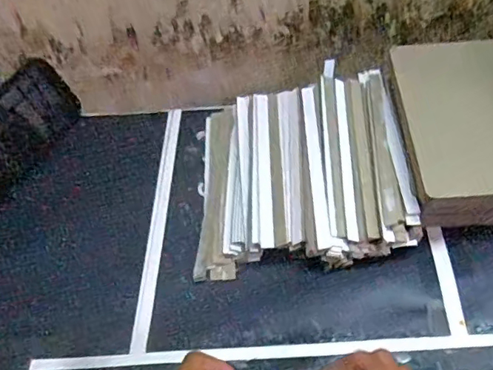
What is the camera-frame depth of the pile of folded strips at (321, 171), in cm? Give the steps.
Edges: (200, 231), (423, 231)
Physical span across the line of sight: about 23.9 cm
Apparent span = 423 - 200 = 223 px
Focal length: about 510 px
Distance from the camera = focal length * physical span / apparent span = 510 * 23.9 / 223 = 54.7 cm
